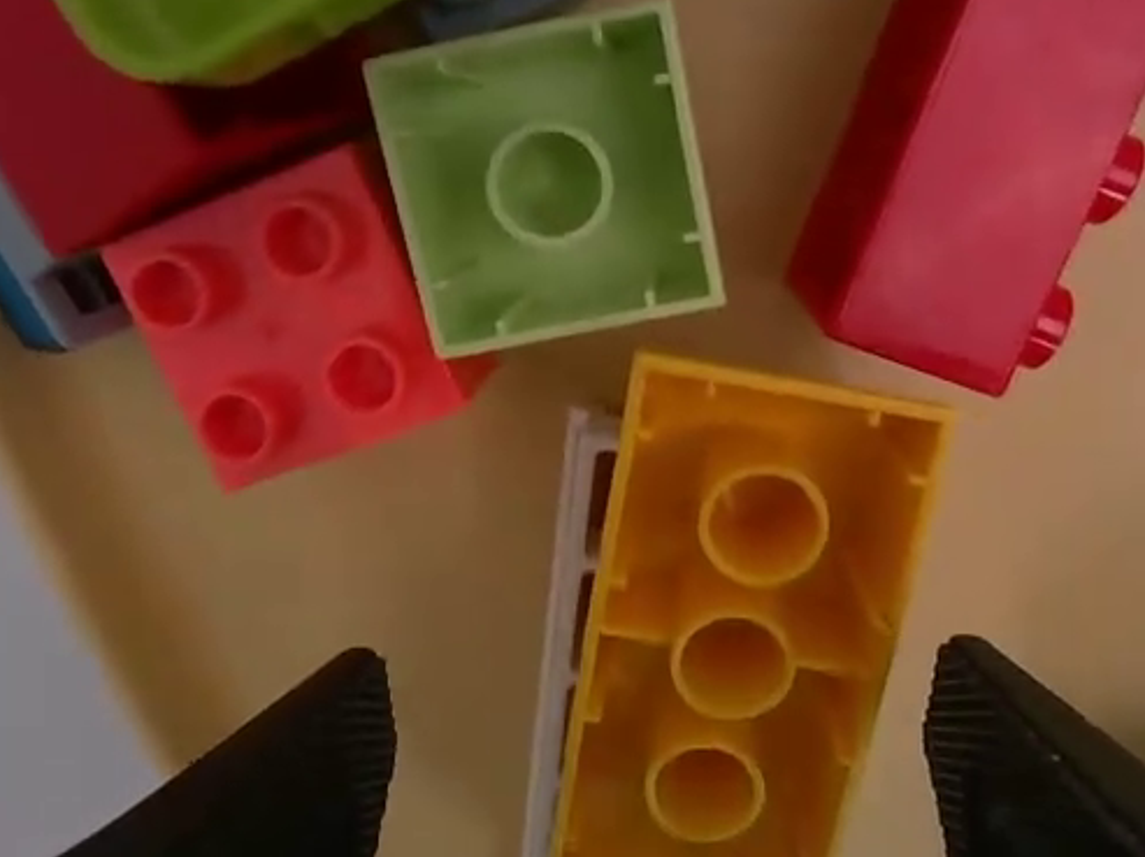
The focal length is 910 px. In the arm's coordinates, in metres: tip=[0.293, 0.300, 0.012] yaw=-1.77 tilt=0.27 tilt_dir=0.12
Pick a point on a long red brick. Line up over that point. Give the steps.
Long red brick: at (1011, 77)
Going straight down, the gripper lands at: (666, 671)
Offset right in the picture ~ 0.032 m
Offset up in the picture ~ 0.062 m
Picture right, in the arm's axes = (cos(yaw), sin(yaw)) = (cos(-1.77), sin(-1.77)) = (-0.198, -0.980)
Picture up, in the arm's axes = (-sin(yaw), cos(yaw)) = (0.980, -0.198)
Move = offset right * picture right + offset up * picture up = 0.032 * (-0.198, -0.980) + 0.062 * (0.980, -0.198) = (0.054, -0.044) m
New position = tip + move = (0.293, 0.300) + (0.054, -0.044) = (0.347, 0.256) m
Distance to move = sqrt(0.054**2 + (-0.044)**2) = 0.070 m
Lined up before the move (within 0.02 m)? 0.070 >= 0.02, so no
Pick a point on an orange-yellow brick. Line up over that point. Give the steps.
Orange-yellow brick: at (732, 670)
Going straight down, the gripper lands at: (666, 671)
Offset right in the picture ~ 0.007 m
Offset up in the picture ~ -0.001 m
Picture right, in the arm's axes = (cos(yaw), sin(yaw)) = (cos(-1.77), sin(-1.77)) = (-0.198, -0.980)
Picture up, in the arm's axes = (-sin(yaw), cos(yaw)) = (0.980, -0.198)
Move = offset right * picture right + offset up * picture up = 0.007 * (-0.198, -0.980) + (-0.001) * (0.980, -0.198) = (-0.002, -0.007) m
New position = tip + move = (0.293, 0.300) + (-0.002, -0.007) = (0.291, 0.293) m
Distance to move = sqrt((-0.002)**2 + (-0.007)**2) = 0.007 m
Lined up before the move (within 0.02 m)? 0.007 < 0.02, so yes
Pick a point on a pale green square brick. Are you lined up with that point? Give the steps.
Pale green square brick: at (549, 177)
Going straight down, the gripper lands at: (666, 671)
Offset right in the picture ~ -0.014 m
Offset up in the picture ~ 0.053 m
Picture right, in the arm's axes = (cos(yaw), sin(yaw)) = (cos(-1.77), sin(-1.77)) = (-0.198, -0.980)
Picture up, in the arm's axes = (-sin(yaw), cos(yaw)) = (0.980, -0.198)
Move = offset right * picture right + offset up * picture up = -0.014 * (-0.198, -0.980) + 0.053 * (0.980, -0.198) = (0.055, 0.003) m
New position = tip + move = (0.293, 0.300) + (0.055, 0.003) = (0.348, 0.303) m
Distance to move = sqrt(0.055**2 + 0.003**2) = 0.055 m
Lined up (within 0.02 m)? 0.055 >= 0.02, so no
